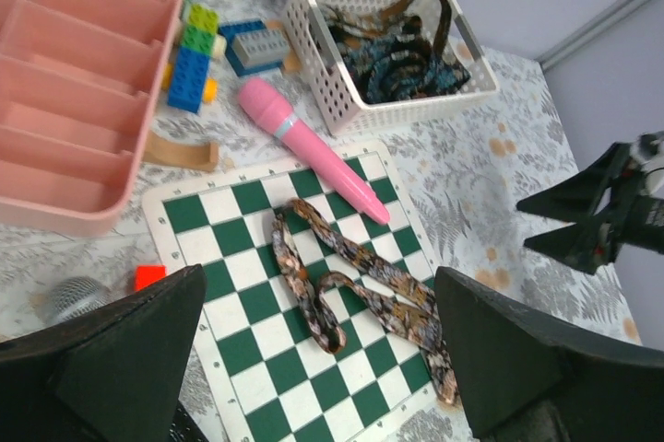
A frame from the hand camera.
Question for the scene: gripper goes 20 cm ahead in its facing direction — is the white perforated basket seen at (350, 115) still beyond it? (yes/no)
yes
is the gripper right of the white perforated basket
(yes/no)
no
